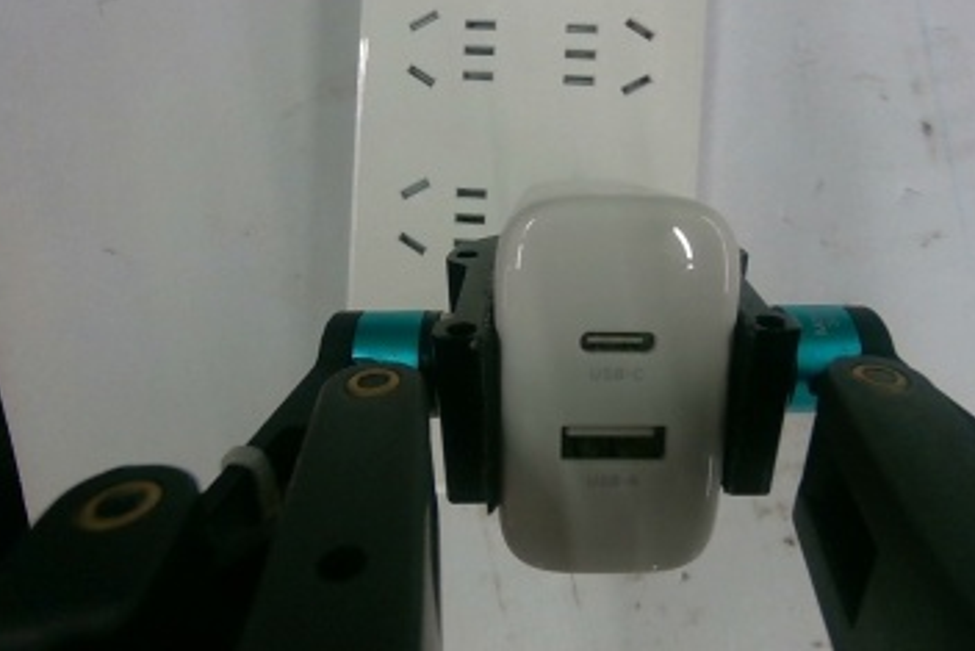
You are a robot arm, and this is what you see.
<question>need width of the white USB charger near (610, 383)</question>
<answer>Best guess: 3.3 centimeters.</answer>
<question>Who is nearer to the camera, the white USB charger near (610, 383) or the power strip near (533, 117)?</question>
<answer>The white USB charger, I think.</answer>
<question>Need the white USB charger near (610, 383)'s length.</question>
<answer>It comes to about 5.9 centimeters.</answer>
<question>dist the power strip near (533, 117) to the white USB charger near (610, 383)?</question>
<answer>Looks like 8.7 centimeters.</answer>
